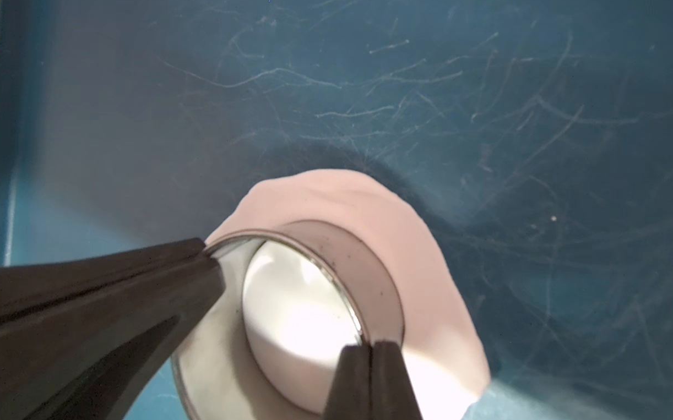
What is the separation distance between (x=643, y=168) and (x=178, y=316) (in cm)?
13.3

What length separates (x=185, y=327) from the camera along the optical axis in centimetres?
12.1

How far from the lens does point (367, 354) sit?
0.318ft

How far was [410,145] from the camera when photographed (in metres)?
0.113

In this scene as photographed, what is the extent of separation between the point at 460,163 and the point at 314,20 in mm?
67

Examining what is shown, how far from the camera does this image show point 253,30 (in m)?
0.132

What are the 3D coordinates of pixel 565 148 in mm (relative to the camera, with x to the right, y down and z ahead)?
(63, -16, 95)

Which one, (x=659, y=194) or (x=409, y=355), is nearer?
(x=659, y=194)

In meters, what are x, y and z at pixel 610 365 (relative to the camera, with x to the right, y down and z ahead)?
(0.074, 0.039, 0.099)

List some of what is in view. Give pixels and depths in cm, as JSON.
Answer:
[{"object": "dough", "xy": [429, 272], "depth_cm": 11.6}]

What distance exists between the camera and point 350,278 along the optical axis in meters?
0.110

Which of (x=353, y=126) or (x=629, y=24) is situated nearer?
(x=629, y=24)

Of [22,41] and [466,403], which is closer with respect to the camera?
[466,403]

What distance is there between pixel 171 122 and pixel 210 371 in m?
0.090

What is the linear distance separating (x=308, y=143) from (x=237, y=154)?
0.101 ft

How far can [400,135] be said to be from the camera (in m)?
0.114

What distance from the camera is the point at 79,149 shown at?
0.181 meters

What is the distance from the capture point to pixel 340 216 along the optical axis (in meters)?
0.124
